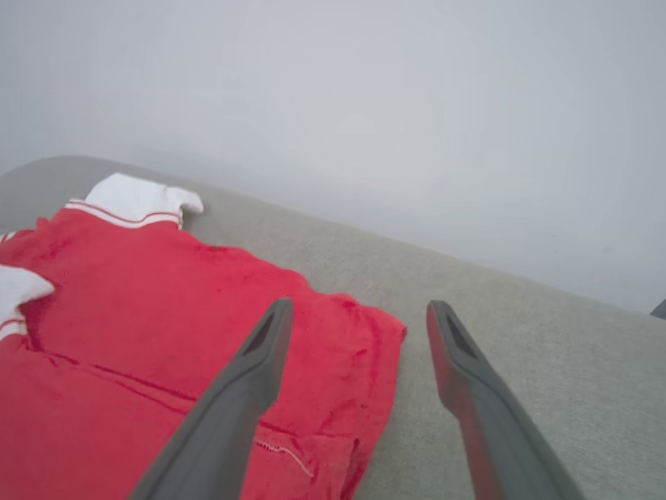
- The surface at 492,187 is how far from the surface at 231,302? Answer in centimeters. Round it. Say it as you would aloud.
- Thirty-four centimetres
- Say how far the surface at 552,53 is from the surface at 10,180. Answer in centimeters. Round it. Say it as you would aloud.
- Seventy-four centimetres
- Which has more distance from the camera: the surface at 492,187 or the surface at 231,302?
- The surface at 492,187
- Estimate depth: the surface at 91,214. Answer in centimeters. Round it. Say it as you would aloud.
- Thirty-eight centimetres
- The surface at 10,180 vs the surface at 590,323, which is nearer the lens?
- The surface at 590,323
